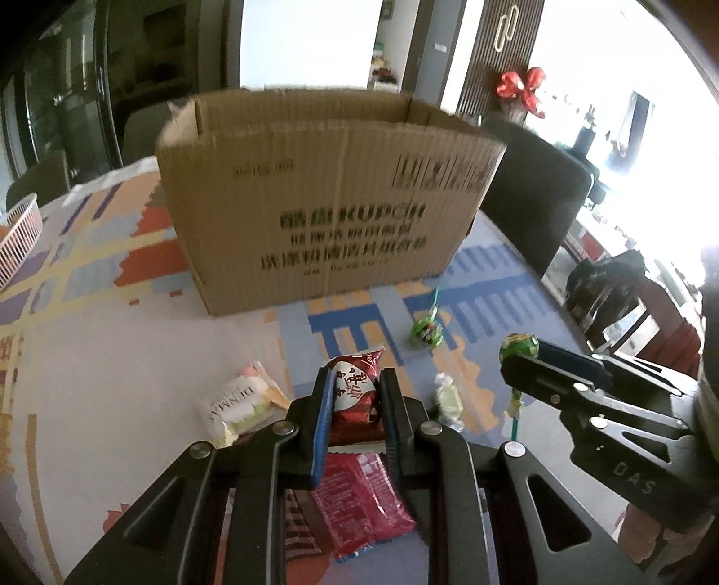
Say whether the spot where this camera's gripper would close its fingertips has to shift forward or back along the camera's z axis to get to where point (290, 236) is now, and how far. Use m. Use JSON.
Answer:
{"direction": "forward", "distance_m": 0.040}

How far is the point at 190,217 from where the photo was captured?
0.130 metres

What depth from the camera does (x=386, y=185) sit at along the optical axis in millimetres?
161

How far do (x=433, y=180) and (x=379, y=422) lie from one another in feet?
0.497

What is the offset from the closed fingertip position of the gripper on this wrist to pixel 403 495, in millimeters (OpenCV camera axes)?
(30, 83, 11)

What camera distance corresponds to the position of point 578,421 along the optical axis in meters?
0.075

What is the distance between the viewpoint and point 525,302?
0.898 feet

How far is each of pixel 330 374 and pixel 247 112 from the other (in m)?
0.243

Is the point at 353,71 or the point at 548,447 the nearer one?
the point at 548,447

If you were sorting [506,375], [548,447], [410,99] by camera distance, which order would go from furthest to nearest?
[410,99] → [548,447] → [506,375]

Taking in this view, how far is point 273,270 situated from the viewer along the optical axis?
0.625 feet

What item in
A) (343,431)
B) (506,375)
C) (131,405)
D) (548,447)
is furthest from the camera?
(548,447)

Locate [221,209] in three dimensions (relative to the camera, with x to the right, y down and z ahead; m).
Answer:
(-0.075, -0.054, 0.135)

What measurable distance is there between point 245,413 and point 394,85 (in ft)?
12.015

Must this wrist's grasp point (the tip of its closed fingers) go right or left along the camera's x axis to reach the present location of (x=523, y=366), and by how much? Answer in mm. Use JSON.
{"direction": "right", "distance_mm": 86}

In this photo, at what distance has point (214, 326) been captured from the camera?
0.207 metres

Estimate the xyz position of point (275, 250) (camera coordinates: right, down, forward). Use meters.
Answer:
(-0.054, -0.037, 0.176)

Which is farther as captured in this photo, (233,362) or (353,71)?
(353,71)

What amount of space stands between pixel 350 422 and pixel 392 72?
388.6 cm

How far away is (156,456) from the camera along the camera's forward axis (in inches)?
5.31

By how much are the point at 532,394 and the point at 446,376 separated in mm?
90

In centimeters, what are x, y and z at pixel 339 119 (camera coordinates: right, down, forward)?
(-1.7, -19.0, 23.5)

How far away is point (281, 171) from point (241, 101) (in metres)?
0.146

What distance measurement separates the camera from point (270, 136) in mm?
112

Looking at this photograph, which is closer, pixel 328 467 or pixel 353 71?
pixel 328 467

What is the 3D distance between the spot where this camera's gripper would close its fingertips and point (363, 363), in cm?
1.2

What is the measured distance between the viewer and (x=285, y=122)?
220mm
